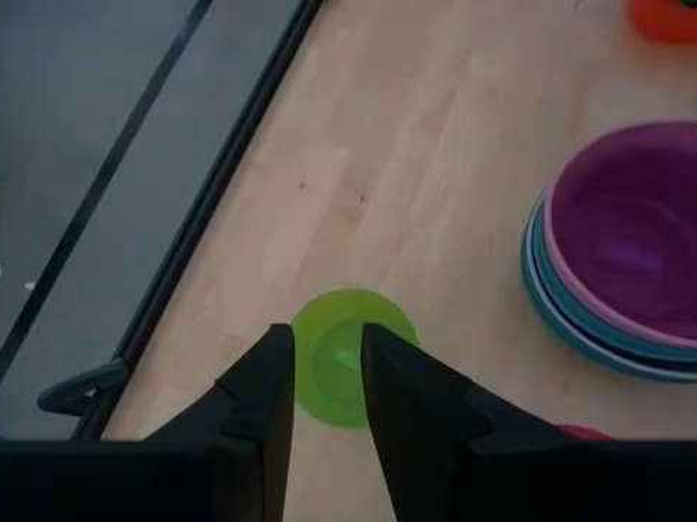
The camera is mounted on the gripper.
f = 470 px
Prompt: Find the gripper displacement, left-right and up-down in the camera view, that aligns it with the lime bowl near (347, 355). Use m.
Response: 0.043 m right and 0.176 m down, then it's aligned.

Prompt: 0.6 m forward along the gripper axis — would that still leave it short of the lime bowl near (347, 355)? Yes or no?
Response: no

